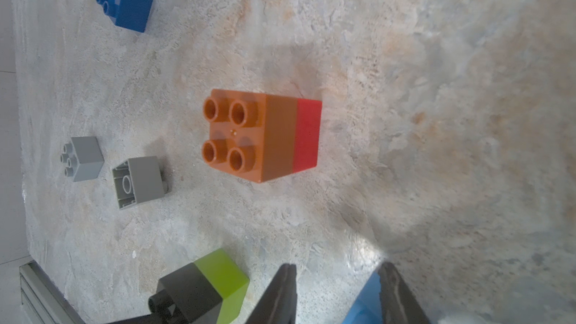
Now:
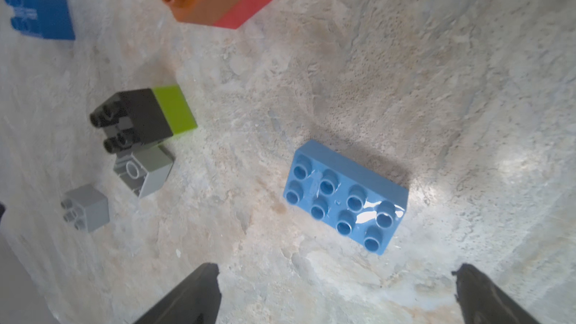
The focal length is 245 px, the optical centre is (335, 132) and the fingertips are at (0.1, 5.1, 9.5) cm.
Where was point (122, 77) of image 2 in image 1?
[163, 95]
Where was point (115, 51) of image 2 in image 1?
[169, 71]
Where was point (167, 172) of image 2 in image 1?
[157, 197]
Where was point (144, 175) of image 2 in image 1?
[133, 198]
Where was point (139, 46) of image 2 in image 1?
[189, 87]
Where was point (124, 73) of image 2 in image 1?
[166, 93]
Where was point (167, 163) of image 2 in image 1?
[160, 194]
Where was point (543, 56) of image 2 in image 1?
out of view
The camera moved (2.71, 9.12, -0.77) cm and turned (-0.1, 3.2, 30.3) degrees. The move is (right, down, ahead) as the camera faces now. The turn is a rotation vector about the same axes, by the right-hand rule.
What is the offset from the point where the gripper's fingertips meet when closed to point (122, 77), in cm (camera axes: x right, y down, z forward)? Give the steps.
In image 1: (163, 95)
Lens distortion: small
Corrected for the turn = (163, 95) rotated by (0.1, -3.2, -30.3) degrees = (147, 192)
Shift in y = 192 - 77 = 115 px
Pixels from centre = 192 - 132 = 60 px
Depth = (focal length * move down - pixels from centre * move ahead) / shift = (245 * 9.12 - 60 * (-0.77)) / 115 = (2234.4 - (-46.2)) / 115 = 2280.6 / 115 = 19.8 cm
Right of the camera ≈ -17.2 cm
Down from the camera ≈ -4.2 cm
Offset = (right, down, depth) - fingertips = (-17.2, -4.2, 19.8) - (0.1, 5.1, 9.5) = (-17.3, -9.3, 10.3) cm
Between the fingers? no
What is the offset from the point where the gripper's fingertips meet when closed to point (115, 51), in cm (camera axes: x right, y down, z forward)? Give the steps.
In image 1: (169, 71)
Lens distortion: small
Corrected for the turn = (169, 71) rotated by (0.1, -3.2, -30.3) degrees = (140, 168)
Shift in y = 168 - 51 = 117 px
Pixels from centre = 168 - 132 = 36 px
Depth = (focal length * move down - pixels from centre * move ahead) / shift = (245 * 9.12 - 36 * (-0.77)) / 117 = (2234.4 - (-27.72)) / 117 = 2262.12 / 117 = 19.3 cm
Right of the camera ≈ -17.3 cm
Down from the camera ≈ -6.0 cm
Offset = (right, down, depth) - fingertips = (-17.3, -6.0, 19.3) - (0.1, 5.1, 9.5) = (-17.4, -11.1, 9.8) cm
Between the fingers? no
